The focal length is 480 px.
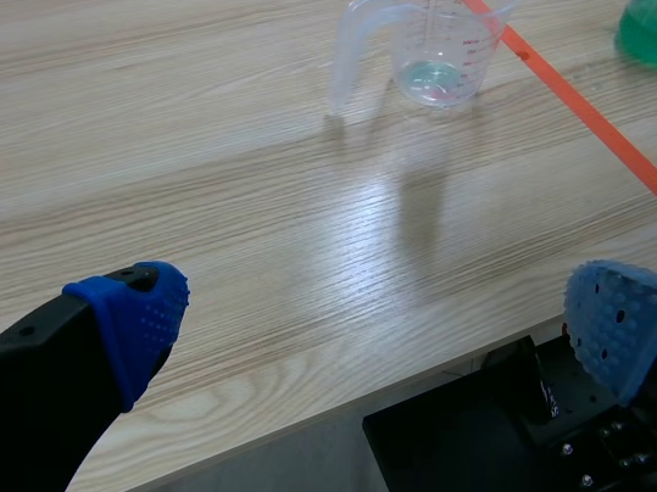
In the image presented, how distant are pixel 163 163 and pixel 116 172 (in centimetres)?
3.4

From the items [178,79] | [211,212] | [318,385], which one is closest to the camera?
[318,385]

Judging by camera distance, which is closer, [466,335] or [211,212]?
[466,335]

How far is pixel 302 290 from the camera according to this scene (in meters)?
0.296

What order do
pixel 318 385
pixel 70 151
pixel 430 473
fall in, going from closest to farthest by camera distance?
pixel 318 385 → pixel 70 151 → pixel 430 473

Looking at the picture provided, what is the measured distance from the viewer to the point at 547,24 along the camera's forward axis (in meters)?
0.460

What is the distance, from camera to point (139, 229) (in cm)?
32.2

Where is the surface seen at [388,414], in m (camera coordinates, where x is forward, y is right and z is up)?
(0.482, 0.061, -0.173)

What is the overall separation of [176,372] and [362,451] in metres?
0.702

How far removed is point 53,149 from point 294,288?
0.220 m

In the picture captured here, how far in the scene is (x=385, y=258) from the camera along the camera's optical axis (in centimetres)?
30.9

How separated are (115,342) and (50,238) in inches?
10.66

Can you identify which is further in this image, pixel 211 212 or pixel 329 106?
pixel 329 106

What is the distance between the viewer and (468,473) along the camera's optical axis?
0.444 meters

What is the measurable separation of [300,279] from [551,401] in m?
0.313

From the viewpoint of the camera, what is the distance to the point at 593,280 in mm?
103

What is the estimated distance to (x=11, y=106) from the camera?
39.0 cm

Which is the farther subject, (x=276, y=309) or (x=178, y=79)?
(x=178, y=79)

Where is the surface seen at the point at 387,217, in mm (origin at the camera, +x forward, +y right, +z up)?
(328, 40, 19)

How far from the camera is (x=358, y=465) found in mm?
863

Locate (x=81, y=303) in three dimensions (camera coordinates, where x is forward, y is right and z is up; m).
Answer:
(0.084, -0.043, -0.010)

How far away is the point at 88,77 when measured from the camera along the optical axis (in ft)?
1.347

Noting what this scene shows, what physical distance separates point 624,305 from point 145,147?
34.5cm
